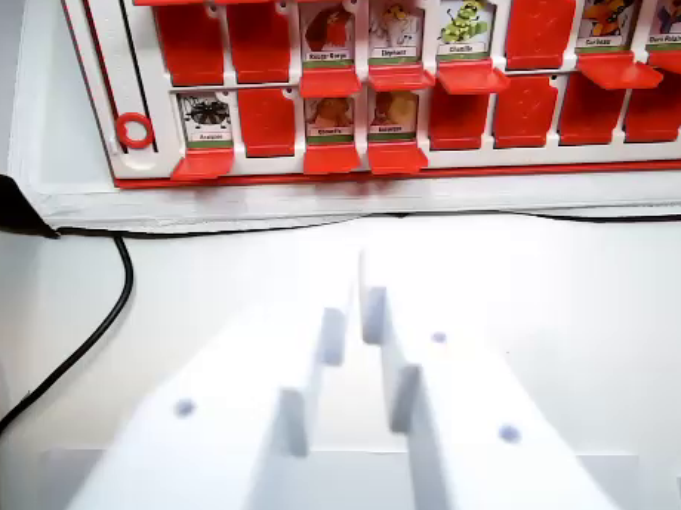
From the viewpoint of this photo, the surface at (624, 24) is 241 millimetres away.
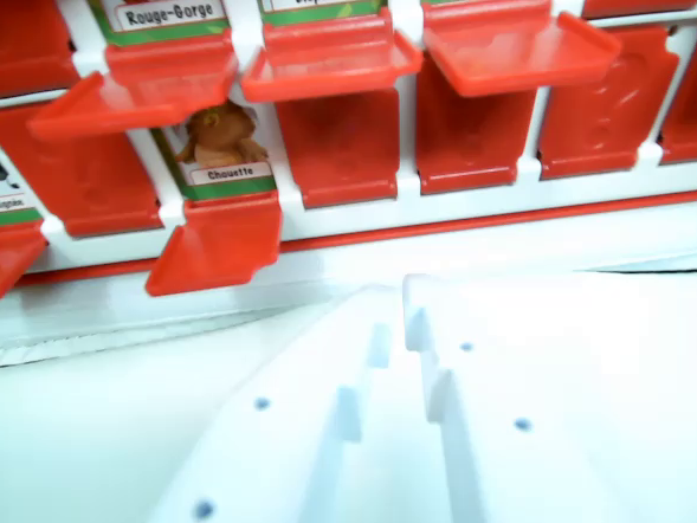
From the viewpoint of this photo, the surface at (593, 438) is 140 millimetres away.
